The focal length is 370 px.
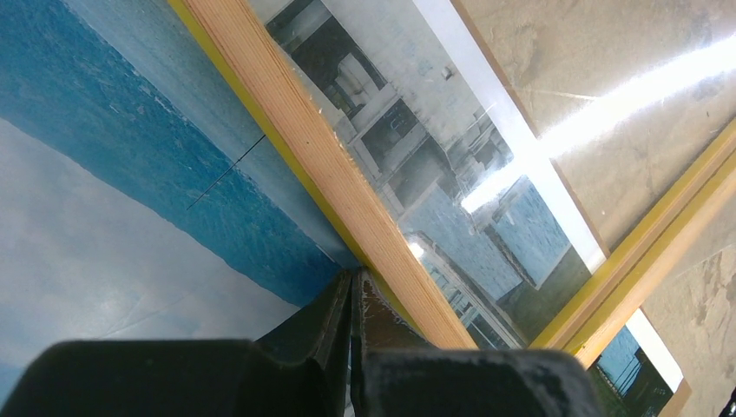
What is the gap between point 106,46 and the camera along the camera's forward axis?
11.1 centimetres

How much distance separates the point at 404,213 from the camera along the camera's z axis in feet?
0.522

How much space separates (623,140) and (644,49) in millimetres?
53

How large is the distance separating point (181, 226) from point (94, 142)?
0.035 meters

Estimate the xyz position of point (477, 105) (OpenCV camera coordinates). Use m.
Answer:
(0.047, -0.048, 0.167)

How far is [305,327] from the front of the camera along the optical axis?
0.278 ft

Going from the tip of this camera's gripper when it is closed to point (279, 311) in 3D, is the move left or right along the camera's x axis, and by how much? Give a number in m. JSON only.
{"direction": "left", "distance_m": 0.028}

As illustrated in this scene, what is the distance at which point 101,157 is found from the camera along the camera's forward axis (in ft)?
0.374

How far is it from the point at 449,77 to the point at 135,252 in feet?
0.447

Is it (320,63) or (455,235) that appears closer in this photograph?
(320,63)

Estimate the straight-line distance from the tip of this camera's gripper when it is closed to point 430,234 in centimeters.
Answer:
4.0

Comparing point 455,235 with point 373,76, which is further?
point 455,235

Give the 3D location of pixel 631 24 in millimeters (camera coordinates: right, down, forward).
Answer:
(144, -104, 206)

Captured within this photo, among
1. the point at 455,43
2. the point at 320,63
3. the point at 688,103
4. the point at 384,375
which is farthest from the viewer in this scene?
the point at 688,103

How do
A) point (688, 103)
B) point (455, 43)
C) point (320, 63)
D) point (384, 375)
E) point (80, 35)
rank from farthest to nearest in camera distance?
point (688, 103)
point (455, 43)
point (320, 63)
point (80, 35)
point (384, 375)

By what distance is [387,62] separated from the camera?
5.78 inches

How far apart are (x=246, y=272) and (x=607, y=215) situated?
20.3 cm

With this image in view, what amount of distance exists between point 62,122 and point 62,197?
0.073 ft

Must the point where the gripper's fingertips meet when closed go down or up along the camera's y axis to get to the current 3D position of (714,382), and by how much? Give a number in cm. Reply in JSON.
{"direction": "down", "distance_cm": 11.4}

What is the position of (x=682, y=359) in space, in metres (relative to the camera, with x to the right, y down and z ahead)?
(0.232, 0.110, 0.277)

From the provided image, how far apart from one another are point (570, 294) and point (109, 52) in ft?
0.768

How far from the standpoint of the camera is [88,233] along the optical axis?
115 millimetres

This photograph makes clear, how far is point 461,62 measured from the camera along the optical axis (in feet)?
0.526

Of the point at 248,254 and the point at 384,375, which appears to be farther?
the point at 248,254

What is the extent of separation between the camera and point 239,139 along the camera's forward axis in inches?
5.09

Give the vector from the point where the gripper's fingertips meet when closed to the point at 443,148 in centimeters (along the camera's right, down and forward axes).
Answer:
(3.8, -5.2, 1.4)

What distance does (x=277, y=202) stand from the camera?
0.137m
